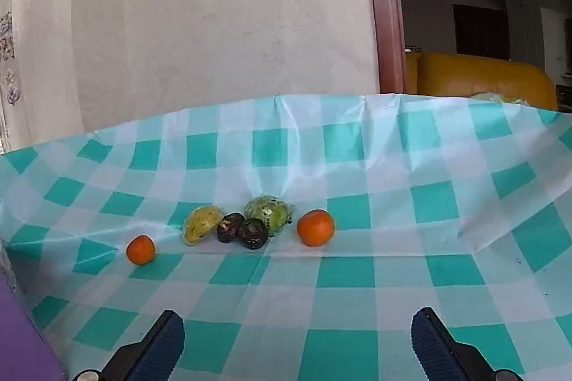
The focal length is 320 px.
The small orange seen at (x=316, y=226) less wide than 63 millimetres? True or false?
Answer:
True.
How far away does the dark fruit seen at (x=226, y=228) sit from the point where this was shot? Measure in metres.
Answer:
0.395 metres.
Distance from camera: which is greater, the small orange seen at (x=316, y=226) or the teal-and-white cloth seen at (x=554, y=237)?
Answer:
The small orange.
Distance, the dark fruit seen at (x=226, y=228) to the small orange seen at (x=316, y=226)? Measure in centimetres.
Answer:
11.5 centimetres.
